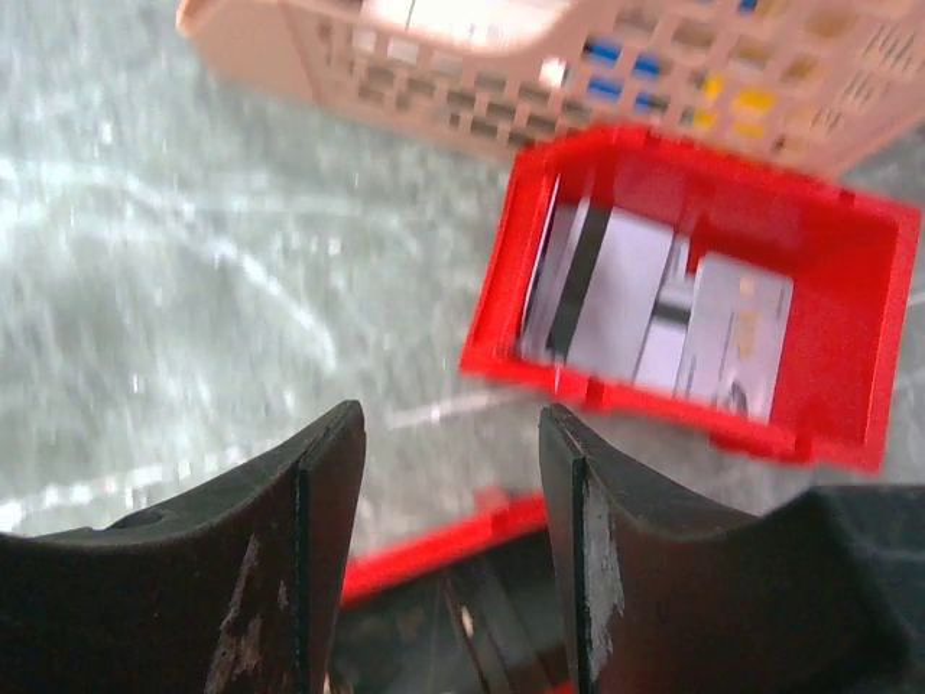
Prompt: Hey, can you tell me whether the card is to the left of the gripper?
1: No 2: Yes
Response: 1

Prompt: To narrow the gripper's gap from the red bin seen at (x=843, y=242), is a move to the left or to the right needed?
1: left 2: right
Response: 2

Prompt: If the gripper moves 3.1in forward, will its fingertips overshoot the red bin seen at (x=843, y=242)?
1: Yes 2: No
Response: 2

